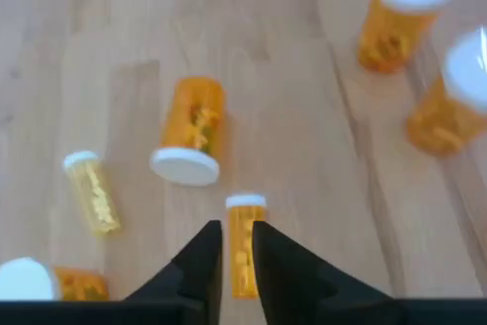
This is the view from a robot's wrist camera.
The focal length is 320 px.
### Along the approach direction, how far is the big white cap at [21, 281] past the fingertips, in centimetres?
Approx. 4.0 centimetres.

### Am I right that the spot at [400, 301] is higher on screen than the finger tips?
No.

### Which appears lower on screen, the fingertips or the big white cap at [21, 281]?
The big white cap at [21, 281] is lower in the image.

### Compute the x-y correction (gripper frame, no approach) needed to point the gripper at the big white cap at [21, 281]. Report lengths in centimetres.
It's 10.8 centimetres left and 5.0 centimetres down in the gripper's frame.

